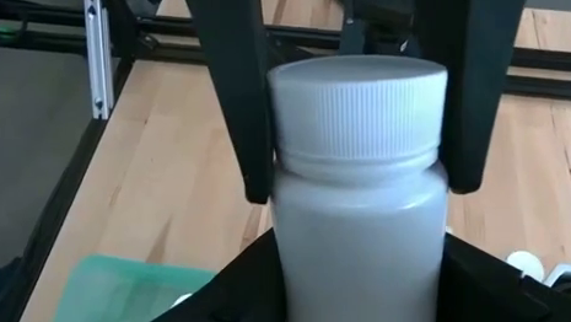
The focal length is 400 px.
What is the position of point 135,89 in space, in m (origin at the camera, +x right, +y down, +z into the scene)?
(-0.209, -0.101, 0.585)

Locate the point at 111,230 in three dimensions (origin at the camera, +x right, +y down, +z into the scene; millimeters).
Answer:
(-201, 81, 479)

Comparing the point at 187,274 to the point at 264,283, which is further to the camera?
the point at 187,274

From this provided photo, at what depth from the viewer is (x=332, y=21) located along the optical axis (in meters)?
0.625

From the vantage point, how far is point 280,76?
74 mm

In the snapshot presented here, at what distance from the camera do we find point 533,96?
1.736ft

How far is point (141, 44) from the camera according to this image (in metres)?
0.599

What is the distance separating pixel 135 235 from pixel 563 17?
0.701 meters

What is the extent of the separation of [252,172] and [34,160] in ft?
5.791

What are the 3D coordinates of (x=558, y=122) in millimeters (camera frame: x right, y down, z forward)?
(372, -53, 506)

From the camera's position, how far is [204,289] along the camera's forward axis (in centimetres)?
7.1

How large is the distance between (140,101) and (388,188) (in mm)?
554

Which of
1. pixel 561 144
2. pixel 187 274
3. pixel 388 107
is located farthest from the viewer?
pixel 561 144

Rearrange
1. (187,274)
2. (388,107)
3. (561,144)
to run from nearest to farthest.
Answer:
(388,107) → (187,274) → (561,144)

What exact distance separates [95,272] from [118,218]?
102 mm

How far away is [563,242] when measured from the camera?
1.398 feet

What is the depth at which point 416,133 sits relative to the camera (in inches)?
2.69

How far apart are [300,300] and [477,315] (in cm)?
3.5

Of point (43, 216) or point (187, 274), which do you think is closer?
point (187, 274)

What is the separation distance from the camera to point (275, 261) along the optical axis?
0.083 meters

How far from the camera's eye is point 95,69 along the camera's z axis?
550 millimetres

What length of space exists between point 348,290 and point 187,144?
1.571ft

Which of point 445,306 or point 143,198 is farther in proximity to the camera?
point 143,198
